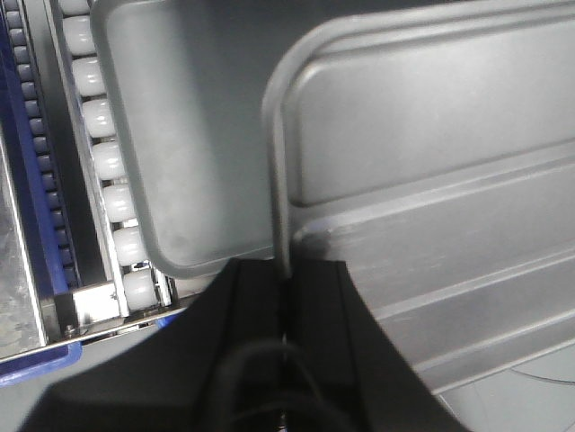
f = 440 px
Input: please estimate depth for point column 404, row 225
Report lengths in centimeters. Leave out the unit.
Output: 14
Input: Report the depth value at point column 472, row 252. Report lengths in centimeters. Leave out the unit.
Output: 15
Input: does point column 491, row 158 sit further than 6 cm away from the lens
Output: yes
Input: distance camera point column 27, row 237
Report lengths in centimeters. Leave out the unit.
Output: 33
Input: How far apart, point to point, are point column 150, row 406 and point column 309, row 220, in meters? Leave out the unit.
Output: 0.07
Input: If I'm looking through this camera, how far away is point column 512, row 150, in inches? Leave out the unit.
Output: 6
